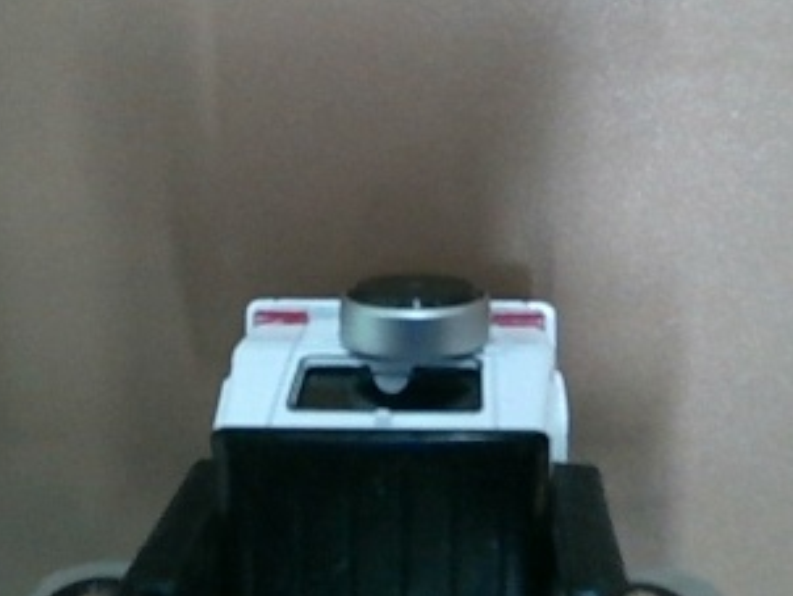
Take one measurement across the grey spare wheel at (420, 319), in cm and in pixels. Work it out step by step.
Real span ≈ 2.0 cm
Edges: (342, 319), (489, 319)
Span in pixels = 489 - 342 = 147 px
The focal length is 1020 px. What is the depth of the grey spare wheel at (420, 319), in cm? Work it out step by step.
Distance = focal length * real span / span in pixels = 1020 * 2.0 / 147 = 13.9 cm
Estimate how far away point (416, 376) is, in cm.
13.9
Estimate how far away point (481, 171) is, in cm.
17.2
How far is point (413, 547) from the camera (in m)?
0.129
